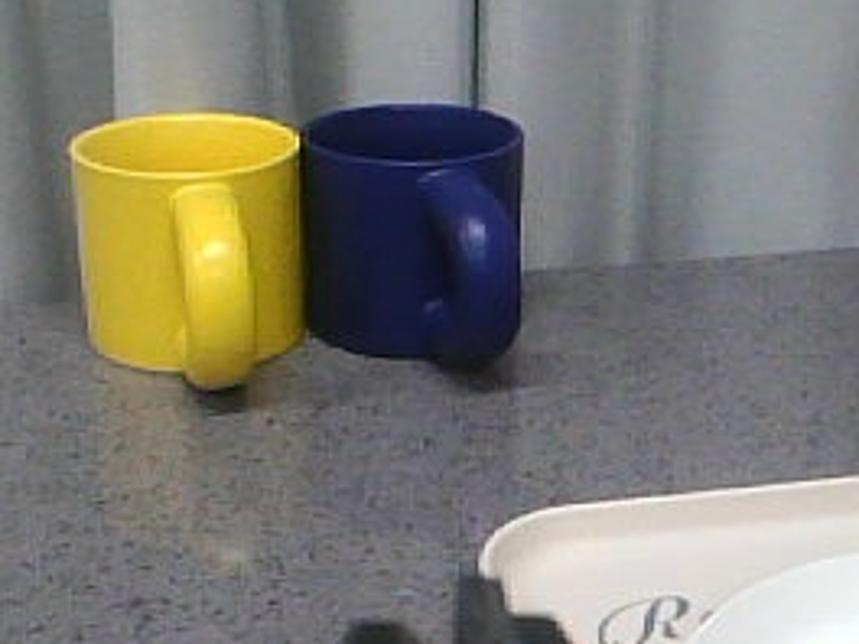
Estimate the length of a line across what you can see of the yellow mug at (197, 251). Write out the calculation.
Real size ~ 8.3 cm
Edge pixels: (82, 255), (300, 248)
Size in the image = sqrt((300 - 82)**2 + (255 - 248)**2) = 218 px
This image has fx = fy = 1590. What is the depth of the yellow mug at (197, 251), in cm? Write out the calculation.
Depth = focal length * real size / size in the image = 1590 * 8.3 / 218 = 60.5 cm
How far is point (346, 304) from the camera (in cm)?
62.7
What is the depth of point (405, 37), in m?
0.666
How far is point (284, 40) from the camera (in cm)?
68.4
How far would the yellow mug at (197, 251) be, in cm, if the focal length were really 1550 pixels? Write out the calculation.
Depth = focal length * real size / size in the image = 1550 * 8.3 / 218 = 59.0 cm
